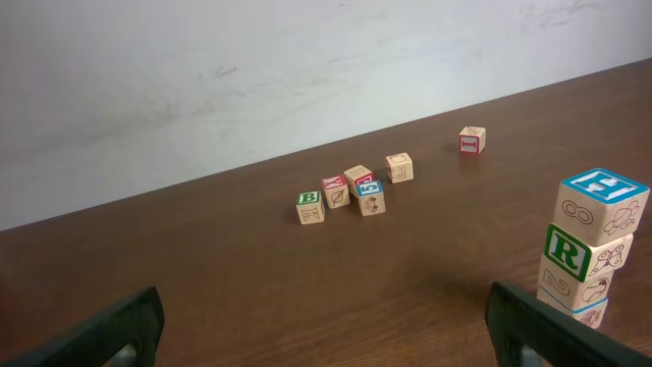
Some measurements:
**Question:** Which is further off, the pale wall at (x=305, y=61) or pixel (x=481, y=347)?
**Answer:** pale wall at (x=305, y=61)

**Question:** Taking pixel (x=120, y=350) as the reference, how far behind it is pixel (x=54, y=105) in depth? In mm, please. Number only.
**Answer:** 446

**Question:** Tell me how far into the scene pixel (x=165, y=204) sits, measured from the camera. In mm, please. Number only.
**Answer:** 558

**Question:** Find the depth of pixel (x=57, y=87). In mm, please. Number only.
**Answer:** 511

